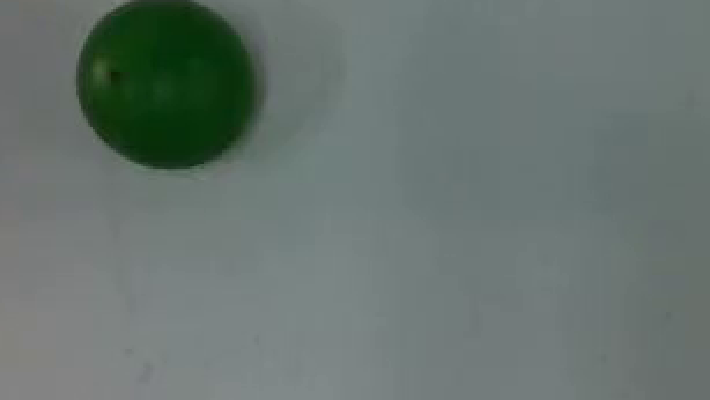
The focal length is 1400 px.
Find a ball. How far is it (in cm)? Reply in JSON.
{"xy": [163, 82], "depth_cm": 35.2}
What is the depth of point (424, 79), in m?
0.389
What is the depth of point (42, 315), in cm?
37.5
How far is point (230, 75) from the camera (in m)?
0.359
